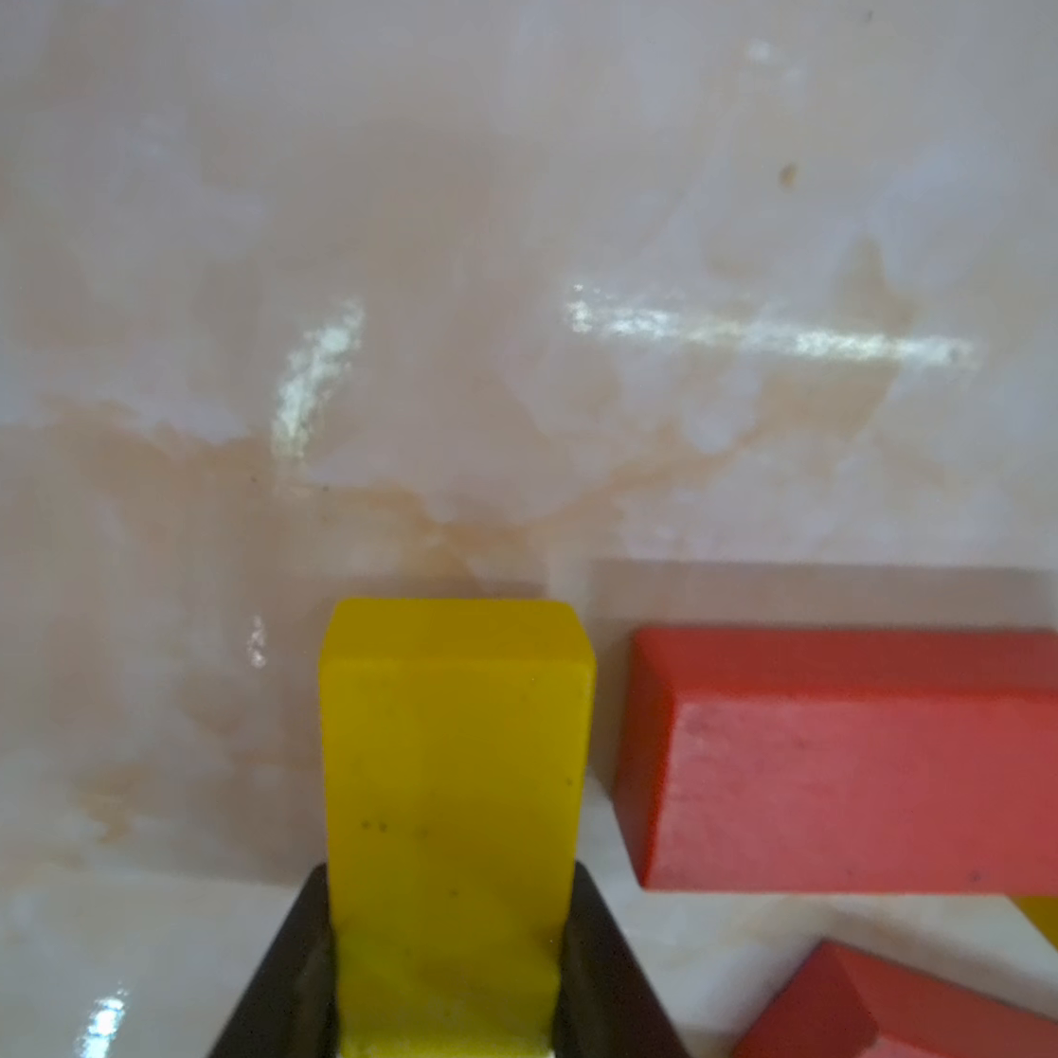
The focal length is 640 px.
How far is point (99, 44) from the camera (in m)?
0.064
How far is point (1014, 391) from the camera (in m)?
0.076
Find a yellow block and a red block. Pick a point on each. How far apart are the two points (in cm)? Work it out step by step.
Yellow block: at (455, 683), depth ≈ 6.9 cm
Red block: at (935, 762), depth ≈ 7.6 cm
Gap across the image ≈ 5.9 cm
Depth gap = 7.6 − 6.9 = 0.7 cm
Distance = √(gap across the image² + depth gap²) = √(5.9² + 0.7²) = 5.9 cm
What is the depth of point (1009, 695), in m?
0.074
